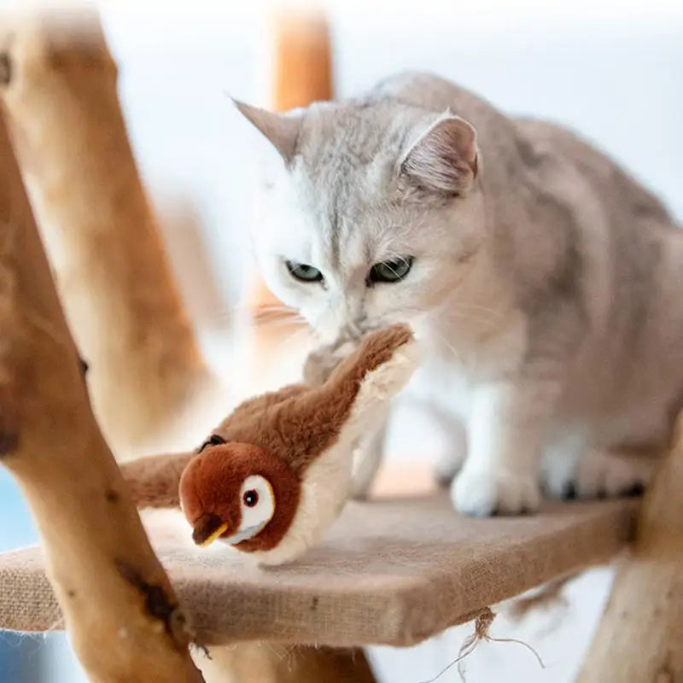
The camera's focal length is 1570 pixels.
depth from camera for the plush bird toy
(Unit: centimeters)
Close to 61.7 centimeters.

